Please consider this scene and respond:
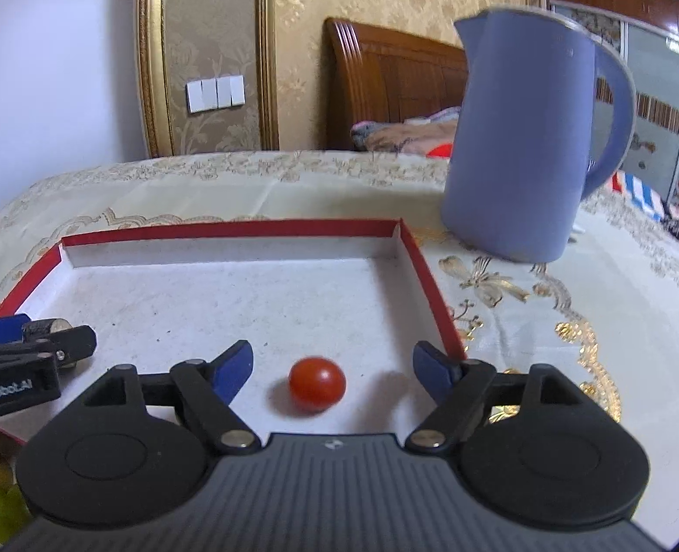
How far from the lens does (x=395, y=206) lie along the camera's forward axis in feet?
1.137

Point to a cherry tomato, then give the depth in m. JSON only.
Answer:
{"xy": [317, 385], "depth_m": 0.128}

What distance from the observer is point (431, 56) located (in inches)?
46.03

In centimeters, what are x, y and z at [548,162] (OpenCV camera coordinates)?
(17.8, -9.4, 22.1)

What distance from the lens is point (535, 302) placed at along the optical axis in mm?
220

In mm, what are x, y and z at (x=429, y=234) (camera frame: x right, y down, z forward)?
(86, -39, 300)

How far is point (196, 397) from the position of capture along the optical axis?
0.235ft

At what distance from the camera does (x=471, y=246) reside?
0.283 meters

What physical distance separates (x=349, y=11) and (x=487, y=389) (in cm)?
132.0

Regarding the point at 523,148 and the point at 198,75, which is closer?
the point at 523,148

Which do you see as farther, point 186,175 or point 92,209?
point 186,175

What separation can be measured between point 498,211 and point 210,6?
0.921 metres

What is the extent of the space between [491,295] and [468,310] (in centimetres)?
2.9

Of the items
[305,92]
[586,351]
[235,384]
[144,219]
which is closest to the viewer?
[235,384]

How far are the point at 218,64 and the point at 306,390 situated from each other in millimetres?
941

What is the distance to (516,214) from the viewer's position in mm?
251

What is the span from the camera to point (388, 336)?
194 millimetres

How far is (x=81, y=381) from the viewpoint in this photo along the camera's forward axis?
0.488 ft
